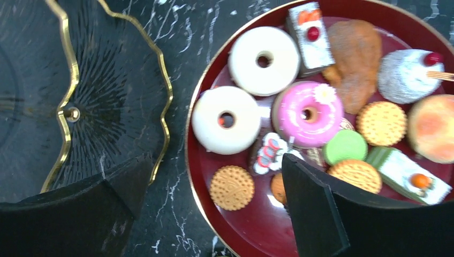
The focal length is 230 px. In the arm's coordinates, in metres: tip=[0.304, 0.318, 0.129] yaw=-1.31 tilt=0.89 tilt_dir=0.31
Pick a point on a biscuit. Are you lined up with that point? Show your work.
Biscuit: at (232, 187)
Where the gripper would land if lowered vertically: (224, 149)
Offset right in the image ≈ 0.006 m
Offset up in the image ≈ -0.042 m
Image right, in the arm's axes = (cos(yaw), sin(yaw)) = (cos(-1.31), sin(-1.31)) = (0.258, -0.966)
Image up, in the arm's axes = (-sin(yaw), cos(yaw)) = (0.966, 0.258)
Move = offset right · image right + offset up · image up = 0.006 · (0.258, -0.966) + (-0.042) · (0.966, 0.258) = (-0.039, -0.017) m
Goal = tip + move = (0.304, 0.318) + (-0.039, -0.017) = (0.265, 0.301) m
Distance to move = √((-0.039)² + (-0.017)²) = 0.043 m
Lined up (within 0.02 m)? 0.043 ≥ 0.02, so no
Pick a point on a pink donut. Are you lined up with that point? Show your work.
Pink donut: at (308, 112)
Where the gripper would land if lowered vertically: (224, 149)
Offset right in the image ≈ 0.087 m
Offset up in the image ≈ 0.038 m
Image right, in the arm's axes = (cos(yaw), sin(yaw)) = (cos(-1.31), sin(-1.31)) = (0.258, -0.966)
Image up, in the arm's axes = (-sin(yaw), cos(yaw)) = (0.966, 0.258)
Move = offset right · image right + offset up · image up = 0.087 · (0.258, -0.966) + 0.038 · (0.966, 0.258) = (0.059, -0.074) m
Goal = tip + move = (0.304, 0.318) + (0.059, -0.074) = (0.363, 0.244) m
Distance to move = √(0.059² + (-0.074)²) = 0.095 m
Lined up (within 0.02 m)? 0.095 ≥ 0.02, so no
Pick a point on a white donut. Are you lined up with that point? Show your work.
White donut: at (265, 41)
Where the gripper would land if lowered vertically: (224, 149)
Offset right in the image ≈ 0.042 m
Offset up in the image ≈ 0.106 m
Image right, in the arm's axes = (cos(yaw), sin(yaw)) = (cos(-1.31), sin(-1.31)) = (0.258, -0.966)
Image up, in the arm's axes = (-sin(yaw), cos(yaw)) = (0.966, 0.258)
Move = offset right · image right + offset up · image up = 0.042 · (0.258, -0.966) + 0.106 · (0.966, 0.258) = (0.113, -0.013) m
Goal = tip + move = (0.304, 0.318) + (0.113, -0.013) = (0.417, 0.305) m
Distance to move = √(0.113² + (-0.013)²) = 0.114 m
Lined up (within 0.02 m)? 0.114 ≥ 0.02, so no
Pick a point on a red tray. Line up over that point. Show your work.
Red tray: at (254, 230)
Where the gripper would land if lowered vertically: (224, 149)
Offset right in the image ≈ 0.031 m
Offset up in the image ≈ -0.093 m
Image right, in the arm's axes = (cos(yaw), sin(yaw)) = (cos(-1.31), sin(-1.31)) = (0.258, -0.966)
Image up, in the arm's axes = (-sin(yaw), cos(yaw)) = (0.966, 0.258)
Move = offset right · image right + offset up · image up = 0.031 · (0.258, -0.966) + (-0.093) · (0.966, 0.258) = (-0.082, -0.054) m
Goal = tip + move = (0.304, 0.318) + (-0.082, -0.054) = (0.222, 0.264) m
Distance to move = √((-0.082)² + (-0.054)²) = 0.098 m
Already lined up (within 0.02 m)? 0.098 ≥ 0.02, so no
